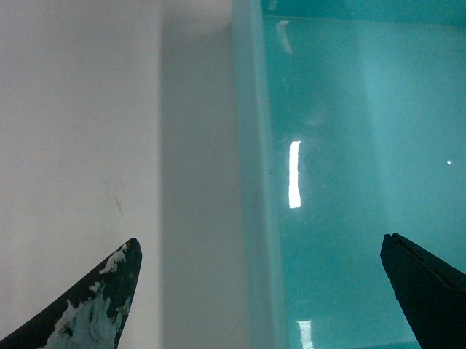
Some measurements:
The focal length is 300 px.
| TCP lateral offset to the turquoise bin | right: 2.9 inches |
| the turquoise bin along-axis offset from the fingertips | 5.5 inches |
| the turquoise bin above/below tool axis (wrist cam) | up: 0.9 inches |
